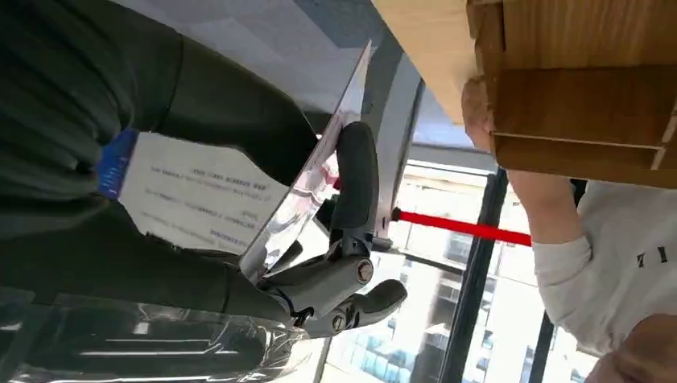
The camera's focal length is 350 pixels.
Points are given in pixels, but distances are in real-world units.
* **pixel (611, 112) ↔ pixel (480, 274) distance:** 129.0 in.
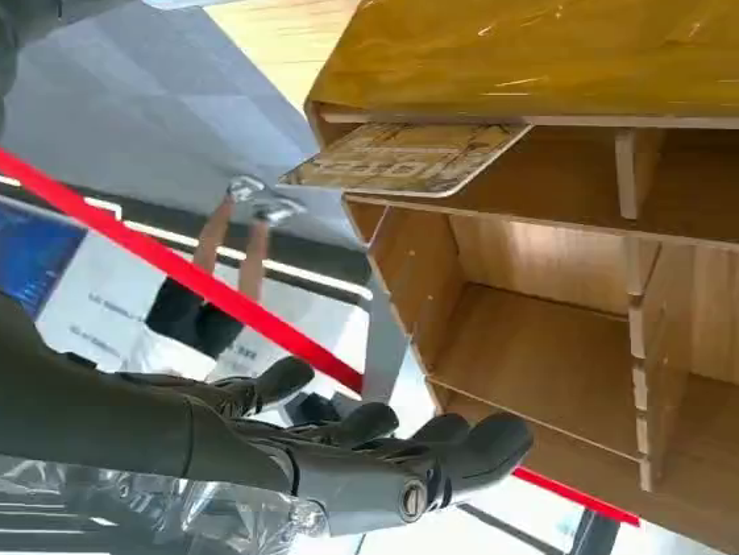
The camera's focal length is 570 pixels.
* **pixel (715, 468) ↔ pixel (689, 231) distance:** 5.0 in.
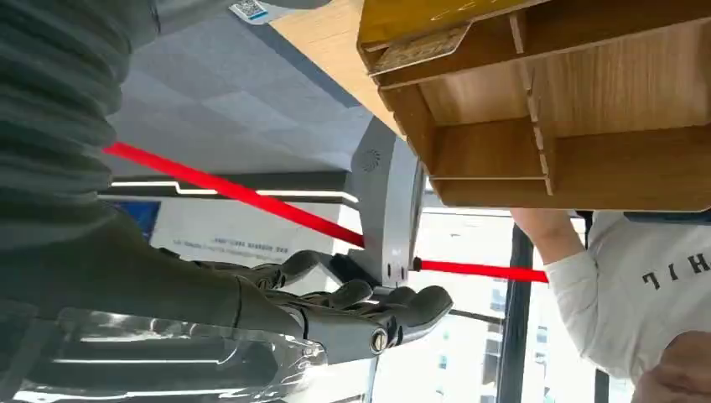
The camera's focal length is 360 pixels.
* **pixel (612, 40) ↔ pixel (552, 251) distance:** 28.2 in.
